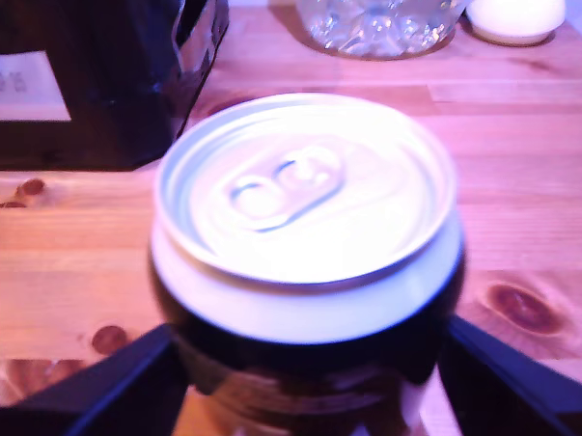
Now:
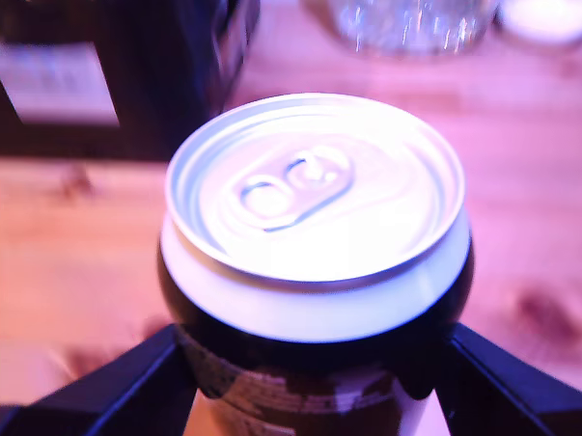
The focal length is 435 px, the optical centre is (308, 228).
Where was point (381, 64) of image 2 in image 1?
[350, 64]
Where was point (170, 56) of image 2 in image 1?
[125, 55]
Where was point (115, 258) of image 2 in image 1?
[69, 268]
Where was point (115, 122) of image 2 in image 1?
[69, 126]
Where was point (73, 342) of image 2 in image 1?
[22, 357]
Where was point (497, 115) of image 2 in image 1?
[467, 110]
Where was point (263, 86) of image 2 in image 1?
[232, 87]
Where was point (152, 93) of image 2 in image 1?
[107, 94]
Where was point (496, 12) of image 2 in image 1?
[463, 10]
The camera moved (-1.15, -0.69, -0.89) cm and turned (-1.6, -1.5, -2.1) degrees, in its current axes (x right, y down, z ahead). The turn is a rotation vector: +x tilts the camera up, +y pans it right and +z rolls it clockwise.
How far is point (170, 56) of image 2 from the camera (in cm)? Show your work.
Same point in image 1: (125, 55)
Lens distortion: small
Without the rotation = (125, 55) rotated by (1.6, 1.5, 2.1) degrees = (143, 36)
Shift in x = 143 - 170 = -27 px
Pixels from centre = 143 - 308 = -165 px
Depth = (focal length * move right - pixels from centre * move ahead) / shift = (435 * (-1.15) - (-165) * (-0.89)) / (-27) = (-500.25 - 146.85) / (-27) = -647.1 / (-27) = 24.0 cm
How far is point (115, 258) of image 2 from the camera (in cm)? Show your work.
Same point in image 1: (69, 268)
Lens distortion: small
Without the rotation = (69, 268) rotated by (1.6, 1.5, 2.1) degrees = (83, 247)
Shift in x = 83 - 115 = -32 px
Pixels from centre = 83 - 308 = -225 px
Depth = (focal length * move right - pixels from centre * move ahead) / shift = (435 * (-1.15) - (-225) * (-0.89)) / (-32) = (-500.25 - 200.25) / (-32) = -700.5 / (-32) = 21.9 cm
